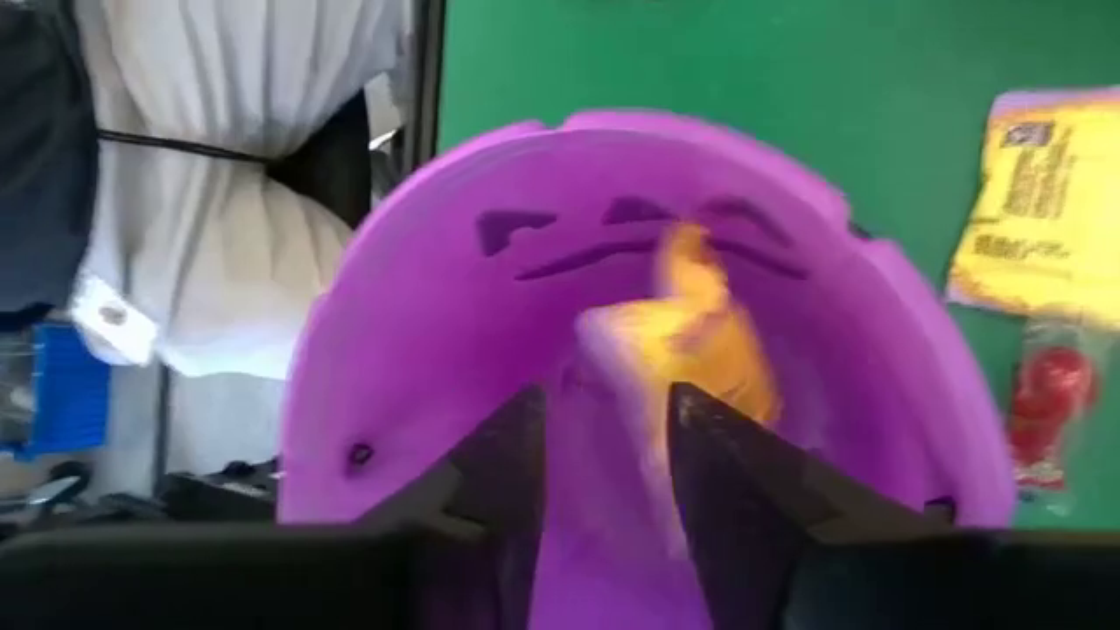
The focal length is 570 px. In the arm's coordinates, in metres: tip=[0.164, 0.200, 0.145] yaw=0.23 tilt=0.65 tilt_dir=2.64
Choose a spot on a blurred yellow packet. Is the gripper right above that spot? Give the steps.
Blurred yellow packet: pixel (702, 333)
Going straight down, the gripper lands at: (658, 399)
Error right in the image ≈ 0.010 m
Error up in the image ≈ 0.015 m
Image right, in the arm's axes = (cos(yaw), sin(yaw)) = (cos(0.23), sin(0.23)) = (0.974, 0.228)
Image up, in the arm's axes = (-sin(yaw), cos(yaw)) = (-0.228, 0.974)
Move = error right × image right + error up × image up = 0.010 × (0.974, 0.228) + 0.015 × (-0.228, 0.974) = (0.006, 0.017) m
Target = tip + move = (0.164, 0.200) + (0.006, 0.017) = (0.170, 0.217) m
Length of the move = √(0.006² + 0.017²) = 0.018 m
Lined up (within 0.02 m)? 0.018 < 0.02, so yes
